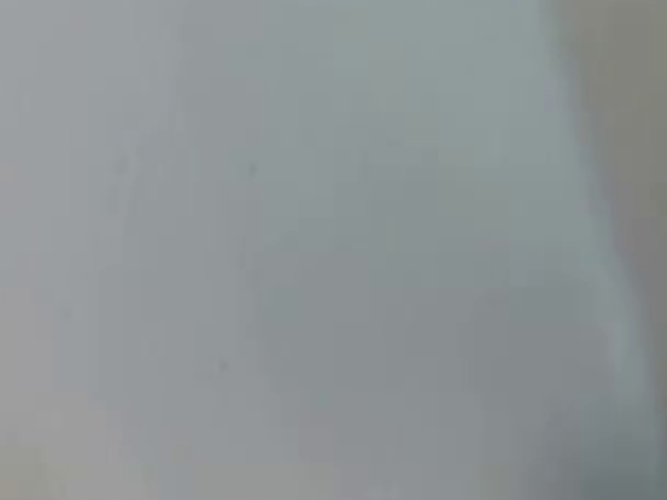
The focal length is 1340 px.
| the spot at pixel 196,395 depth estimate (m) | 0.170 |
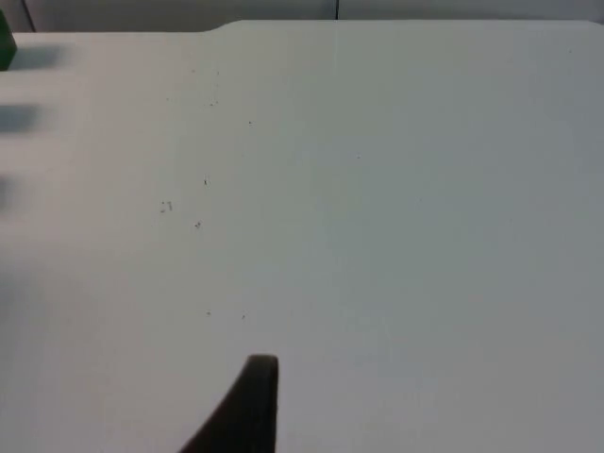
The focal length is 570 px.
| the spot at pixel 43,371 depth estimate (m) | 0.412 |
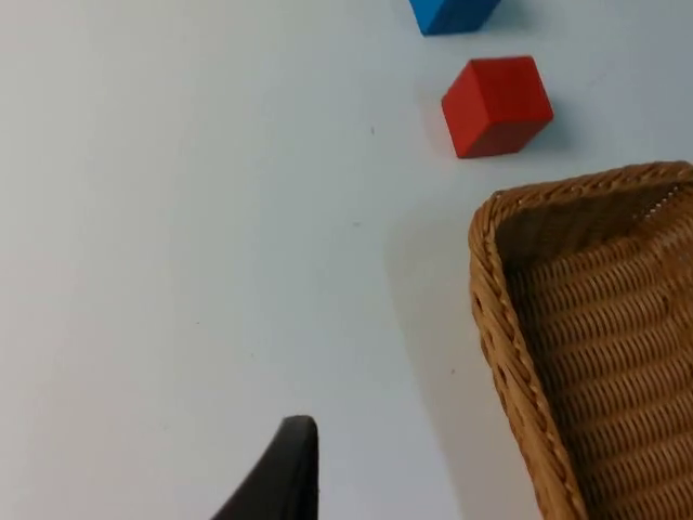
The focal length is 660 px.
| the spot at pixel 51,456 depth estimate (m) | 0.344 |
